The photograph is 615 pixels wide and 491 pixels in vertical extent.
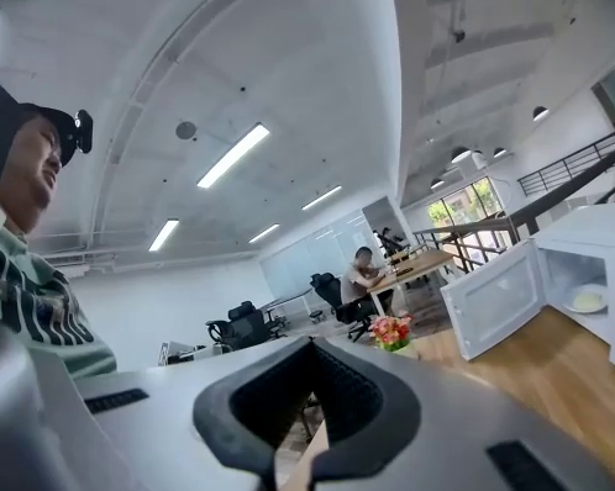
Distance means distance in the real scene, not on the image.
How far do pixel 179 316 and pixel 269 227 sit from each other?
3.709 metres

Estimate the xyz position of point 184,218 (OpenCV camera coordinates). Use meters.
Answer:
(-3.155, -0.691, 4.314)

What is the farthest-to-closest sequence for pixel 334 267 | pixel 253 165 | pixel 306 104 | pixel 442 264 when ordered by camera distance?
pixel 334 267 → pixel 253 165 → pixel 306 104 → pixel 442 264

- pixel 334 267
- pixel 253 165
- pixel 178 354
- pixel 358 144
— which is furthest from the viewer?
pixel 334 267

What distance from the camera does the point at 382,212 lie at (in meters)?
5.484

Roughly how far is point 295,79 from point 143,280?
5.181 meters

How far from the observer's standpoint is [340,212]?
5815 millimetres

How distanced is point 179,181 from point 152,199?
698 millimetres

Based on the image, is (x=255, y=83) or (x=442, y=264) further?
(x=255, y=83)

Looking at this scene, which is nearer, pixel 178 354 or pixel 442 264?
pixel 178 354

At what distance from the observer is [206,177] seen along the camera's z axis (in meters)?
2.214

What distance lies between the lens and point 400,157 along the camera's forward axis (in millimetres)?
2354

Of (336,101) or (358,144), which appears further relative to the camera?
(358,144)

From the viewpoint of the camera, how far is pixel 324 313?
4.505 meters

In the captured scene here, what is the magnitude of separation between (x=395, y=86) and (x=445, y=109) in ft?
12.760

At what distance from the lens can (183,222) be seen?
446.4 cm

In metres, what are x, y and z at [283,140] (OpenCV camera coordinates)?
(-0.478, -2.049, 3.344)

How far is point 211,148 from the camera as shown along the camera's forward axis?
278.0cm

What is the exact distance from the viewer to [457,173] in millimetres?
5559

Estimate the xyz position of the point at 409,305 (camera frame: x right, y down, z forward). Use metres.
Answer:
(1.734, 1.022, 2.837)

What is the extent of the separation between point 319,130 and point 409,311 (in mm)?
3750

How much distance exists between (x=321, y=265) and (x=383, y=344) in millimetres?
5357

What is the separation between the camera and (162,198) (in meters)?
3.226
